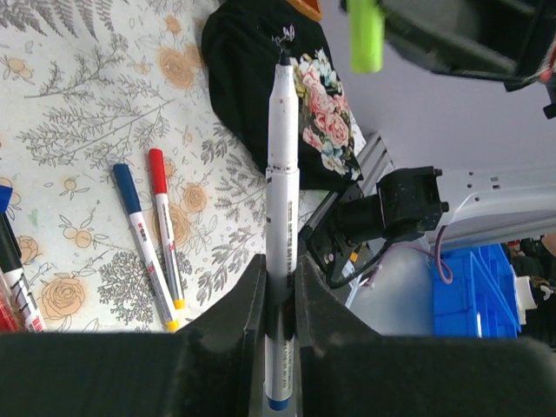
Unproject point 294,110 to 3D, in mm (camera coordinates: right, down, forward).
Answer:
(4, -26, 101)

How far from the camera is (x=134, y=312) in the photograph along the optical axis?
11.39 inches

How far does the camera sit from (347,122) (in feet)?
2.02

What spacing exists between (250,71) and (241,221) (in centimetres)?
17.1

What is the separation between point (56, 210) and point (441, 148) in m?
0.71

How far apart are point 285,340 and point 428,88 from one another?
2.317 feet

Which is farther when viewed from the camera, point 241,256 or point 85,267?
point 241,256

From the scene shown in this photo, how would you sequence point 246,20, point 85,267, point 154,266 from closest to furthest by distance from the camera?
point 85,267 < point 154,266 < point 246,20

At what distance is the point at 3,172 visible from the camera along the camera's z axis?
0.25 metres

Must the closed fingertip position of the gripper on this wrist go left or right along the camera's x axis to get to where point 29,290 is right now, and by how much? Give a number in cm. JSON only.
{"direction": "left", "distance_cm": 15.6}

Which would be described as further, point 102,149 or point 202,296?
point 202,296

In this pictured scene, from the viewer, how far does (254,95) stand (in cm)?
42.5

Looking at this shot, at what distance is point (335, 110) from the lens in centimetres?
60.3

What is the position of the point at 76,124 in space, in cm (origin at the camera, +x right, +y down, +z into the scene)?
(-15.8, -6.6, 29.6)

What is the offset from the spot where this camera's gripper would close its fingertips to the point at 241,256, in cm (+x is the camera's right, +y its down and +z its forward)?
(-3.9, 3.0, 24.4)

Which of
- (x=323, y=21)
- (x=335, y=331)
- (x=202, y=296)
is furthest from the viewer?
(x=323, y=21)

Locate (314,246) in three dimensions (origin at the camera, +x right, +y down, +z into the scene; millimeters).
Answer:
(48, 49, 483)

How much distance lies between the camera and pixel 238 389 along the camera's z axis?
0.176 feet

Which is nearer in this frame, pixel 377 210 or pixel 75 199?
pixel 75 199

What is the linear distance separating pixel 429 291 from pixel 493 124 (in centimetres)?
35.4

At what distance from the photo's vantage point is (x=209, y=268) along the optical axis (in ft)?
1.17

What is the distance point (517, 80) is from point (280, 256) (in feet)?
0.42

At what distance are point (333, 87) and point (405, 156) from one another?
0.905 feet

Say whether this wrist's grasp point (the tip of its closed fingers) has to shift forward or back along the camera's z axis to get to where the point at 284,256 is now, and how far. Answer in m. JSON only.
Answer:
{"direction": "back", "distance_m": 0.034}

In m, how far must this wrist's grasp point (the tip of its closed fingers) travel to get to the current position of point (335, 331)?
0.07

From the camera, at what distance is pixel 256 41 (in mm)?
452

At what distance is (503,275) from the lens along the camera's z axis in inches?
43.30
